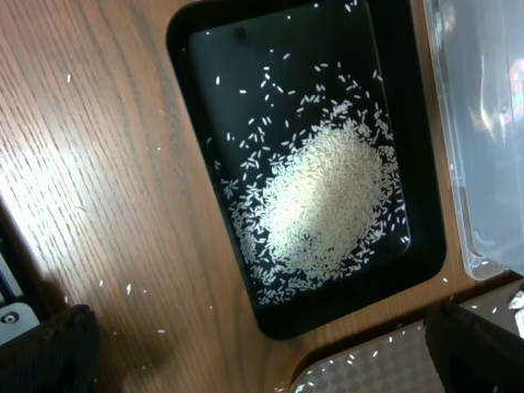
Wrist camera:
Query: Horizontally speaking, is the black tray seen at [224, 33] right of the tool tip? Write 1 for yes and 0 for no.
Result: 0
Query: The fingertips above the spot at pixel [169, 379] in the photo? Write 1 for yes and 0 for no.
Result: 1.
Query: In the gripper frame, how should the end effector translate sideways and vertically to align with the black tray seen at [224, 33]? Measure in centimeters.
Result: Left: 2.8 centimeters and up: 6.6 centimeters.
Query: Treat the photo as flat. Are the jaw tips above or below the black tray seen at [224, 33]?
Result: Below.
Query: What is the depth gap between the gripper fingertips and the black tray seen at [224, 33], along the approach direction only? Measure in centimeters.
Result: 23.5 centimeters.
